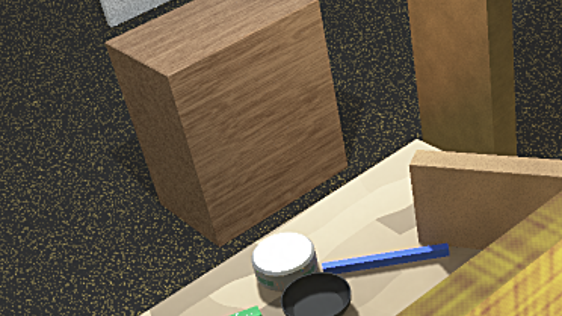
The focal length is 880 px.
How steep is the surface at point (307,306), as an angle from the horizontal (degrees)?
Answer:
0
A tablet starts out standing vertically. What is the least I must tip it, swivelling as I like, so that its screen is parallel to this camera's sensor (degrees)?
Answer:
33
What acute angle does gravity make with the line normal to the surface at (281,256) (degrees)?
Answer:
0
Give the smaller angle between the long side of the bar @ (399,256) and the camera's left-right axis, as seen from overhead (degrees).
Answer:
1
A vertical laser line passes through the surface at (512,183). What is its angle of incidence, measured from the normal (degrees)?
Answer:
90
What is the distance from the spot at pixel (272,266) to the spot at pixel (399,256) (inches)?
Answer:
7
